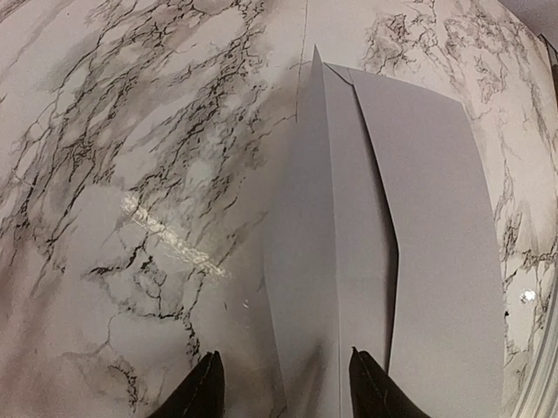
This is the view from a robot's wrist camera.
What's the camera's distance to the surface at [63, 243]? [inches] 4.1
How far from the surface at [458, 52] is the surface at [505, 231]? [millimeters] 161
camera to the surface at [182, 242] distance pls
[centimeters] 11.7
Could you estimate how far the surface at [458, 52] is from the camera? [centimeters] 20.1
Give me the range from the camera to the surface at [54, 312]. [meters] 0.096
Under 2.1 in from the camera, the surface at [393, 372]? no
